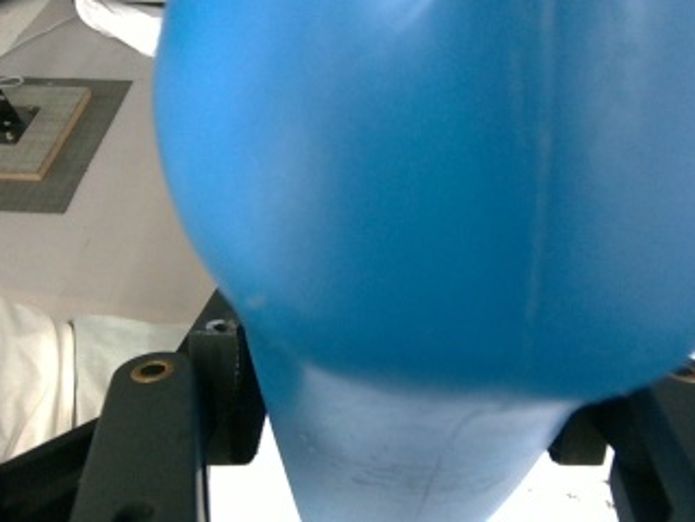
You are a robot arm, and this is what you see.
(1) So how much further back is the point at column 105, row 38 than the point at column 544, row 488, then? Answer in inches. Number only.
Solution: 57.0
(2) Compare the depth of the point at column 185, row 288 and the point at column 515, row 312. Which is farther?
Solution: point at column 185, row 288
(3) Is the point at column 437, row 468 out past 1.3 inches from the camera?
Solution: Yes
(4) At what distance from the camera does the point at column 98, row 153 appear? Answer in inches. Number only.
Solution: 53.5
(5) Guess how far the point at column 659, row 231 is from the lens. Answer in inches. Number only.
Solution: 1.7
